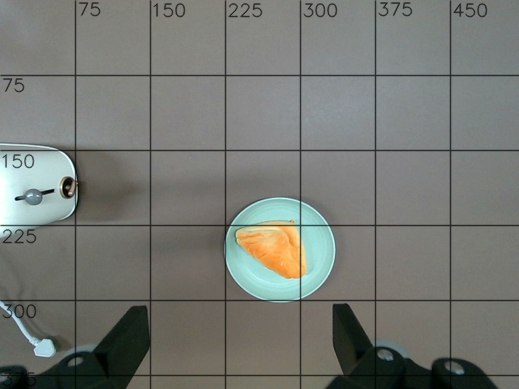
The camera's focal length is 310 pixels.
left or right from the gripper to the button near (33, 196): Left.
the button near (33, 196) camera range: 45.0 centimetres.
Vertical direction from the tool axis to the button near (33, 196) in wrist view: Up.
